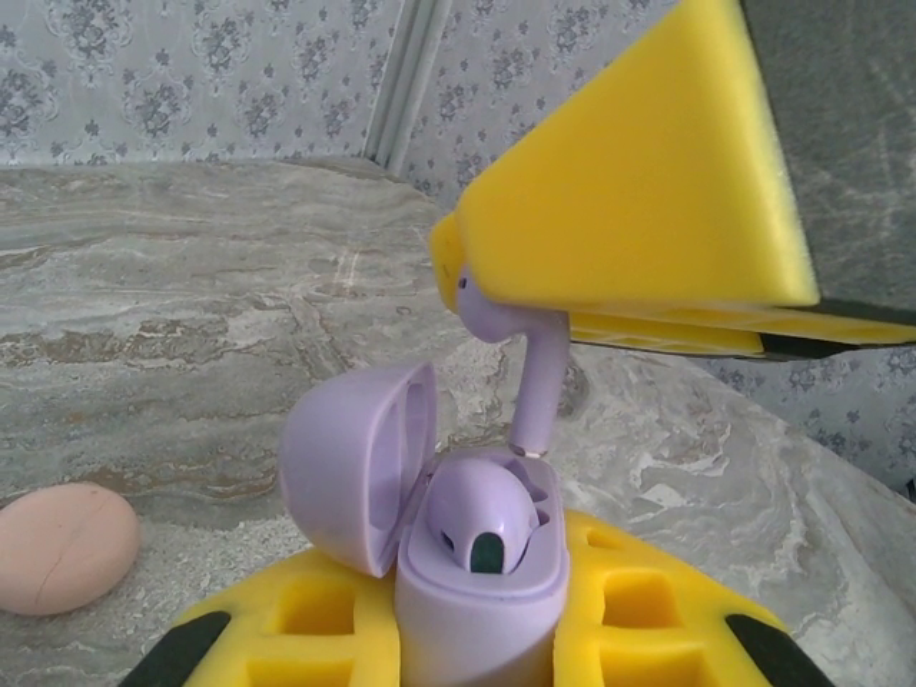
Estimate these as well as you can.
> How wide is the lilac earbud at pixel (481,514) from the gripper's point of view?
1.3 centimetres.
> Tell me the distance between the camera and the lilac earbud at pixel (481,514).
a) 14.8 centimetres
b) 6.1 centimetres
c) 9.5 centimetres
b) 6.1 centimetres
